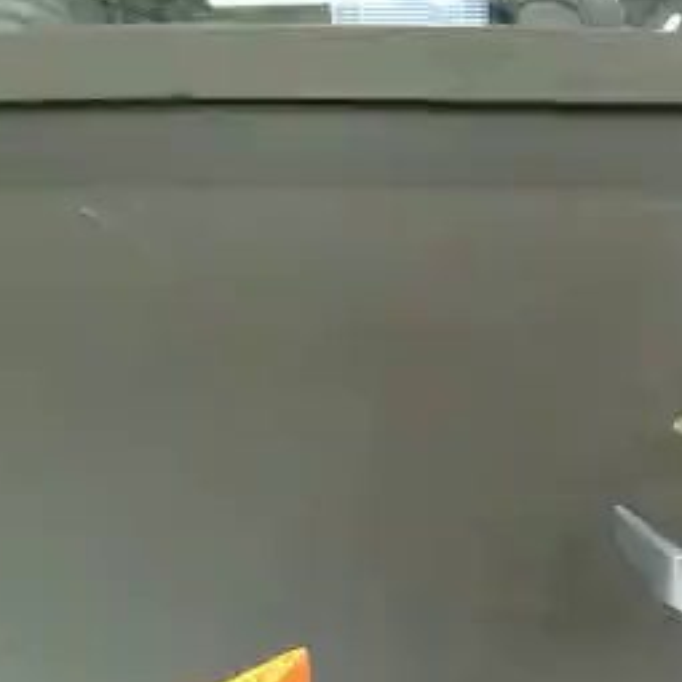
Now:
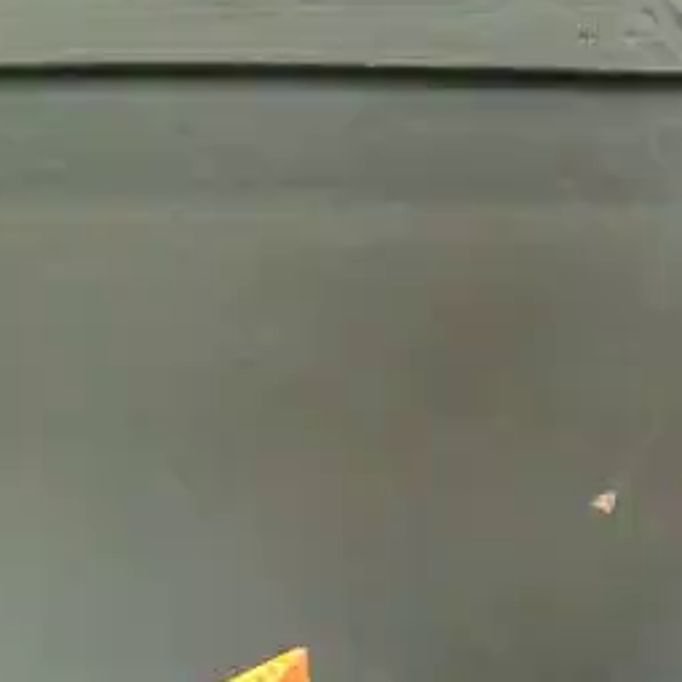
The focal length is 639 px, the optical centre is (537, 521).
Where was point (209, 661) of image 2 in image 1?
[365, 607]
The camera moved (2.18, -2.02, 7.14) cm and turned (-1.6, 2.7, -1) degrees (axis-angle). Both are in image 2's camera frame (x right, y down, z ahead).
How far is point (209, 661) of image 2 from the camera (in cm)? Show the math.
In image 1: (365, 607)
Lens distortion: small
Without the rotation = (365, 607) rotated by (1.6, -2.7, 1) degrees = (332, 587)
Disparity in x = 332 − 209 = 123 px
Pixels from centre = 332 − 537 = -205 px
Depth = (focal length × move right − pixels from centre × move ahead) / disparity = (639 × 2.18 − (-205) × 7.14) / 123 = (1393.02 − (-1463.7)) / 123 = 2856.72 / 123 = 23.2 cm
